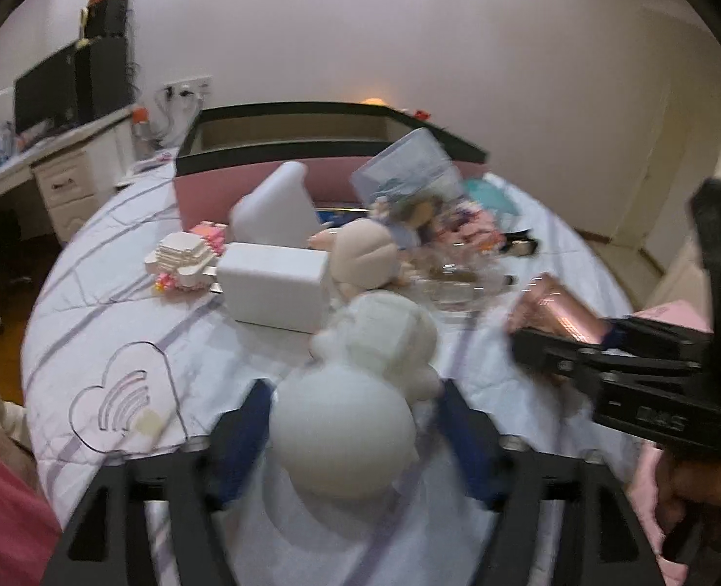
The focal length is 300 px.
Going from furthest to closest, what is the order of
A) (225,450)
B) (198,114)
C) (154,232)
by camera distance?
1. (198,114)
2. (154,232)
3. (225,450)

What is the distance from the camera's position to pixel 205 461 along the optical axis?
63 mm

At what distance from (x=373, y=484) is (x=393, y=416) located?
0.90 inches

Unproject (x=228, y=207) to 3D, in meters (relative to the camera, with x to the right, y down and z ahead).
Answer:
(-0.097, -0.064, 0.201)

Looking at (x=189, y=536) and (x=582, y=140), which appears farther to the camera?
(x=582, y=140)

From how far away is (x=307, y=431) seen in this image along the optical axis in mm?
76

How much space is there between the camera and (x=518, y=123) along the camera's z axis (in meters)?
1.424

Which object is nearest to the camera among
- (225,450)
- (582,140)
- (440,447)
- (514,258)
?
(225,450)

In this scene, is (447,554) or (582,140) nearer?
(447,554)

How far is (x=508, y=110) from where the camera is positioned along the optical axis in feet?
4.451

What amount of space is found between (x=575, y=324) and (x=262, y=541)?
17.3 cm

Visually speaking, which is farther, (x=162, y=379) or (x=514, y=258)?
(x=514, y=258)

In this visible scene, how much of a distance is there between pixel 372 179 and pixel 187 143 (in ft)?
0.590

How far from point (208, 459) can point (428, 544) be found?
0.081 metres

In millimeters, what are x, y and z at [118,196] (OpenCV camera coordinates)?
(-261, -108, 236)

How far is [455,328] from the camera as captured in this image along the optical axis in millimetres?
163

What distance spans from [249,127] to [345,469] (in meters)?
0.420

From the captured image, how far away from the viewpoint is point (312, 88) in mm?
1153

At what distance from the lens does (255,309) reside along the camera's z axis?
137 mm

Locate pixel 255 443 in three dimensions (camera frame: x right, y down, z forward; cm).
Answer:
(-3.4, 4.8, 8.5)

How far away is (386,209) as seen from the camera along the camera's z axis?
0.176 m

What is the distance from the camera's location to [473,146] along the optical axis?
274mm

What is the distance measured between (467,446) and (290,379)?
79mm
